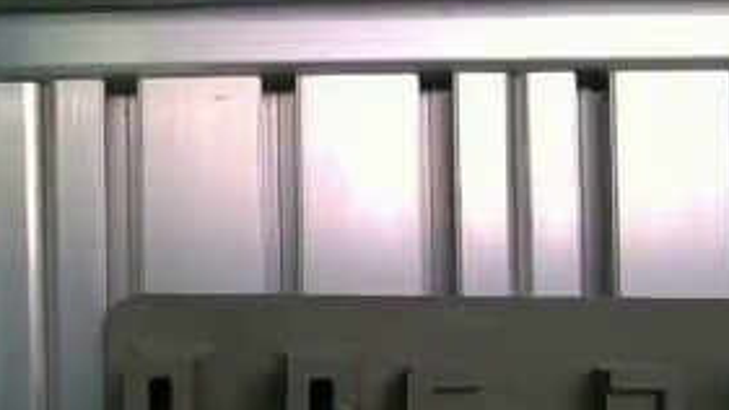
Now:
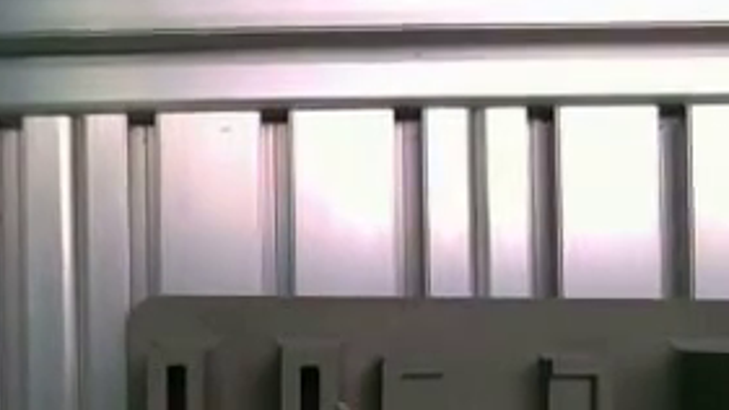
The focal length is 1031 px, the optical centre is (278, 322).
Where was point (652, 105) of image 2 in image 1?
[724, 69]
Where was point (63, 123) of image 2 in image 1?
[29, 90]
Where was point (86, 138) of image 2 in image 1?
[57, 109]
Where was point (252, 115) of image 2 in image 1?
[253, 81]
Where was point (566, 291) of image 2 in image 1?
[624, 290]
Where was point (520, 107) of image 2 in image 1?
[568, 72]
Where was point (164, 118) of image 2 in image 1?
[149, 84]
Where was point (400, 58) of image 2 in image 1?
[428, 14]
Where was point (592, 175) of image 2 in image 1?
[654, 152]
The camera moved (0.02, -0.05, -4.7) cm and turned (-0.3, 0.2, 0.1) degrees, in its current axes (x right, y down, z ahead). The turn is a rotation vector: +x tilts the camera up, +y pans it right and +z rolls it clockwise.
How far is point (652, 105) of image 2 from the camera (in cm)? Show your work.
In image 1: (724, 69)
Lens distortion: small
Corrected for the turn = (724, 69) rotated by (0.3, -0.2, -0.1) degrees = (720, 63)
Shift in x = 720 - 652 = 68 px
Pixels from centre = 720 - 278 = 442 px
Depth = (focal length * move right - pixels from centre * move ahead) / shift = (1031 * 0.02 - 442 * (-4.7)) / 68 = (20.62 - (-2077.4)) / 68 = 2098.02 / 68 = 30.9 cm
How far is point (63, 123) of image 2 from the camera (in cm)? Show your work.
In image 1: (29, 90)
Lens distortion: small
Corrected for the turn = (29, 90) rotated by (0.3, -0.2, -0.1) degrees = (24, 85)
Shift in x = 24 - 63 = -39 px
Pixels from centre = 24 - 278 = -254 px
Depth = (focal length * move right - pixels from centre * move ahead) / shift = (1031 * 0.02 - (-254) * (-4.7)) / (-39) = (20.62 - 1193.8) / (-39) = -1173.18 / (-39) = 30.1 cm
